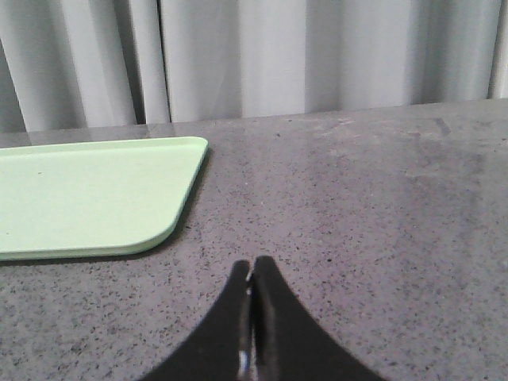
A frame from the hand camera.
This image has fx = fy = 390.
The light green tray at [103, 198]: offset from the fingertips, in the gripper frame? left 15.5 cm, down 8.5 cm and forward 26.9 cm
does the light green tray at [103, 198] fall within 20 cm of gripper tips nope
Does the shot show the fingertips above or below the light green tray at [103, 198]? below
